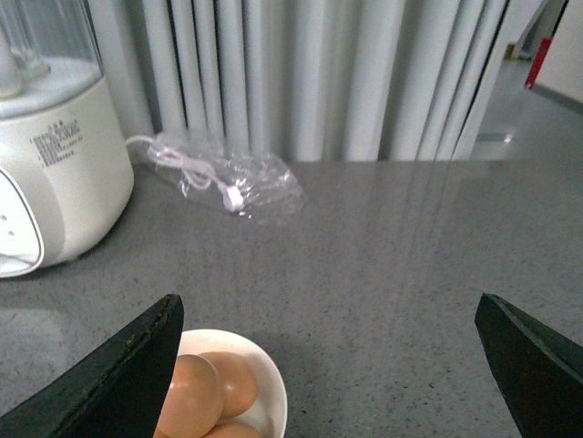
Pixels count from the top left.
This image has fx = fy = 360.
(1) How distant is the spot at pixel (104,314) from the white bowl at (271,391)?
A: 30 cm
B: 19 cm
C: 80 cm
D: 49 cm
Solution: B
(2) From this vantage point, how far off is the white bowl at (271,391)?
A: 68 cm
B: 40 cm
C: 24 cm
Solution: C
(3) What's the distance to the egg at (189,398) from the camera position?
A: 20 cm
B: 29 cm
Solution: A
